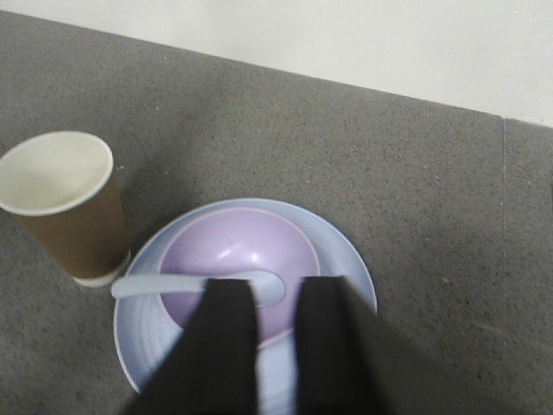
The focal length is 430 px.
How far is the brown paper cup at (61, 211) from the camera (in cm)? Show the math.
Actual size ≈ 13.8 cm
Endpoints: (47, 133), (75, 280)
Size in pixels = √((75 − 47)² + (280 − 133)²) = 150 px
Distance from the camera = focal length × actual size / size in pixels = 430 × 13.8 / 150 = 39.6 cm
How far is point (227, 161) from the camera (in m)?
0.52
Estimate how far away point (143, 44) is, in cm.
69.8
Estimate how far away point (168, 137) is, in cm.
54.6
